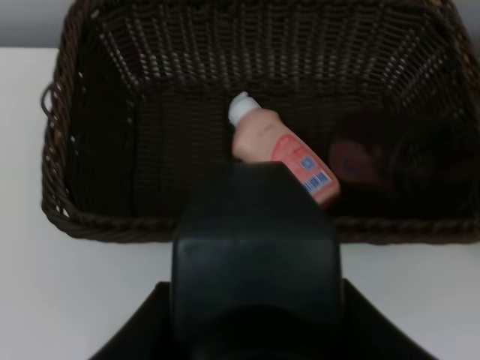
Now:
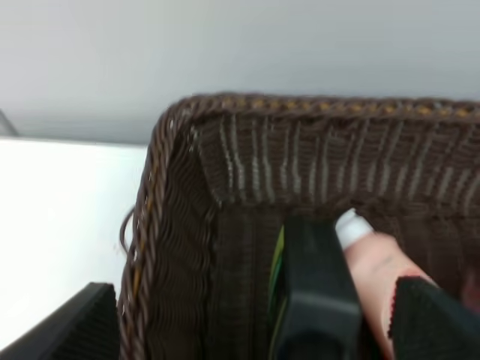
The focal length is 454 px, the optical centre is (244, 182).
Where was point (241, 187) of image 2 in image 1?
[155, 74]
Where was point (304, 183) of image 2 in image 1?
[207, 67]
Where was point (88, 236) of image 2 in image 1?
[24, 113]
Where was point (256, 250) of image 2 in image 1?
[168, 124]
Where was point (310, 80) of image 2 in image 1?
out of view
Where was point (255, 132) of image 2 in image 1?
[155, 19]
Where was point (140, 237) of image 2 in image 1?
[57, 103]
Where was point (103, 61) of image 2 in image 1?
out of view
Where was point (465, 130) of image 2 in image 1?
[322, 9]
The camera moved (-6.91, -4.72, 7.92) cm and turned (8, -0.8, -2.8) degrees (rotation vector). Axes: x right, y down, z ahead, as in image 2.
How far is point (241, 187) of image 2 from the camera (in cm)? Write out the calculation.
Match in image 1: (155, 74)
Lens distortion: small
With the camera's turn undone = (155, 74) rotated by (-8, 0.8, 2.8) degrees = (167, 135)
Parallax in x = 167 - 241 = -74 px
Pixels from centre = 167 - 244 = -77 px
Depth = (focal length * move right - pixels from centre * move ahead) / parallax = (454 * (-6.91) - (-77) * 7.92) / (-74) = (-3137.14 - (-609.84)) / (-74) = -2527.3 / (-74) = 34.2 cm
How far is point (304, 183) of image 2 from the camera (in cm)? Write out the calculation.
Match in image 1: (207, 67)
Lens distortion: small
With the camera's turn undone = (207, 67) rotated by (-8, 0.8, 2.8) degrees = (218, 131)
Parallax in x = 218 - 304 = -86 px
Pixels from centre = 218 - 244 = -26 px
Depth = (focal length * move right - pixels from centre * move ahead) / parallax = (454 * (-6.91) - (-26) * 7.92) / (-86) = (-3137.14 - (-205.92)) / (-86) = -2931.22 / (-86) = 34.1 cm
